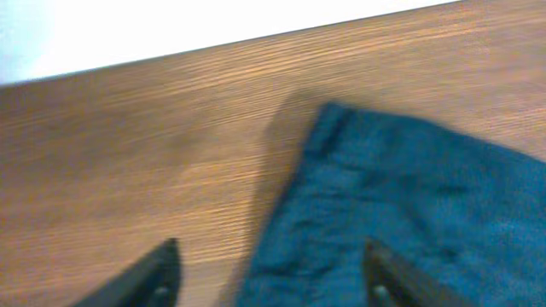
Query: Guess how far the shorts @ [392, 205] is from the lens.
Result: 18.6 centimetres
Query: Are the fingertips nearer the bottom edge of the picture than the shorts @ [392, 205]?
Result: yes
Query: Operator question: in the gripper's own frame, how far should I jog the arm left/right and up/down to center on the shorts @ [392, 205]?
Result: right 8.0 centimetres / down 4.1 centimetres
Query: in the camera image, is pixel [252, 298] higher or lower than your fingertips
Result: lower
